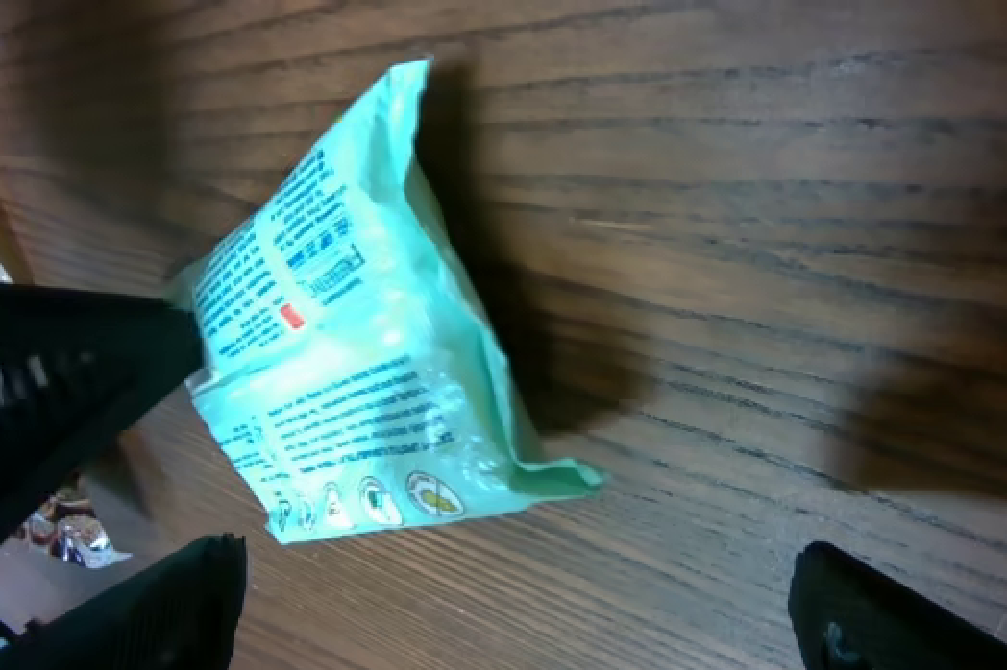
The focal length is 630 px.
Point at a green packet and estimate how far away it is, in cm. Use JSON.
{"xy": [358, 402], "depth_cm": 12.8}
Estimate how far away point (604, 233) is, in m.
0.11
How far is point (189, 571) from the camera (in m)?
0.08
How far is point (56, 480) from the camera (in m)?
0.14
